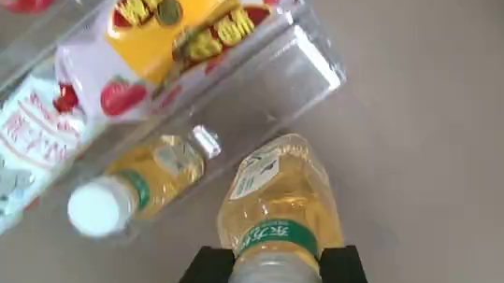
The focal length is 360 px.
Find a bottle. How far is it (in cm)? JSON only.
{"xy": [119, 201], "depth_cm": 25.9}
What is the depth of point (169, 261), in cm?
43.3
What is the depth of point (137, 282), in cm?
43.7
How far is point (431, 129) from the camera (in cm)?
40.8
